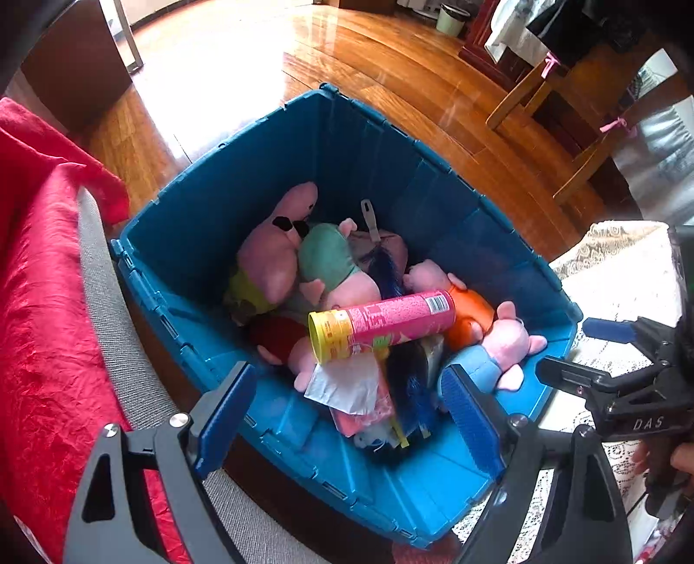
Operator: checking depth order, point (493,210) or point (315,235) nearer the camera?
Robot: point (493,210)
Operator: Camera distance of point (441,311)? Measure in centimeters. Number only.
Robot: 37.1
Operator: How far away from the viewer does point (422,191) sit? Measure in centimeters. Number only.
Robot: 37.8
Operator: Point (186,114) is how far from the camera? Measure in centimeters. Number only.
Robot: 67.8
